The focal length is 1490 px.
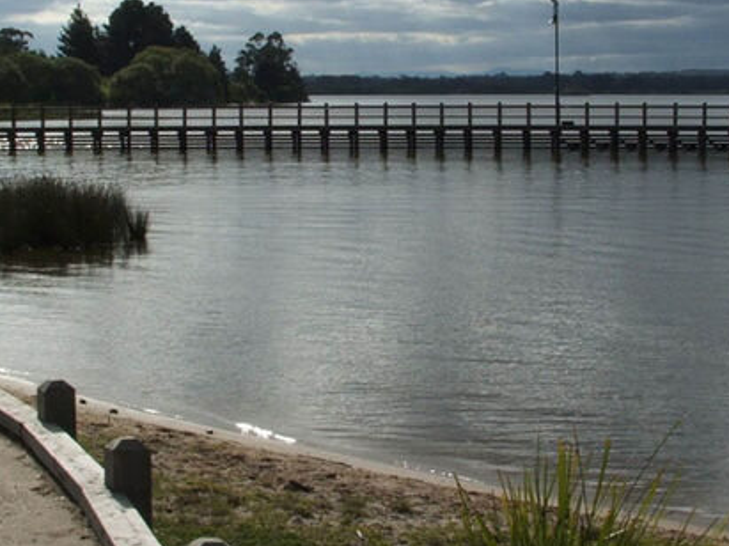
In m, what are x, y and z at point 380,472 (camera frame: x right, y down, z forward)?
(0.13, 1.66, 12.53)

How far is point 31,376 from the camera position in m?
16.8

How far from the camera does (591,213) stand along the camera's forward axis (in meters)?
43.4

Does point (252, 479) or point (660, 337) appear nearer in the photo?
point (252, 479)

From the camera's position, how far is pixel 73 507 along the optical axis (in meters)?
7.89

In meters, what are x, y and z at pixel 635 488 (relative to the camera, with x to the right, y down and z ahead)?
(2.22, 1.76, 12.38)

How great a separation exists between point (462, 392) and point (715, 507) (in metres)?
4.95

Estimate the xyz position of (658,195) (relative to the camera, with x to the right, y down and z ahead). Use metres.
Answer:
(10.04, -2.64, 50.91)

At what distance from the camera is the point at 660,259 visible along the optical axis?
104 ft

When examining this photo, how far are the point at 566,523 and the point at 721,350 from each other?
15.0 metres

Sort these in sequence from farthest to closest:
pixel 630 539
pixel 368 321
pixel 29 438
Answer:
pixel 368 321
pixel 29 438
pixel 630 539

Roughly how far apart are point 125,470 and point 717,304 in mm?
18877

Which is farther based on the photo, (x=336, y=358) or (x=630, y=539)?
(x=336, y=358)

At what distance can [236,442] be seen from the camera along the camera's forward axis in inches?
521

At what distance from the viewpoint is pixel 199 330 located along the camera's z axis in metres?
21.2

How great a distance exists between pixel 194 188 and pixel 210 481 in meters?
42.5

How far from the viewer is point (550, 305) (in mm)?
24463

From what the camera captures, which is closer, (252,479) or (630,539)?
(630,539)

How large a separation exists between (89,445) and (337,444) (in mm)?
3511

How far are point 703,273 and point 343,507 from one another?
19970mm

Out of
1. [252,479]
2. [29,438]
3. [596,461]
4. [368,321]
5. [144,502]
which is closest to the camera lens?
[144,502]

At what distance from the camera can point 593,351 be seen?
19.9 metres

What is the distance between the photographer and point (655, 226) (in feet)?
130
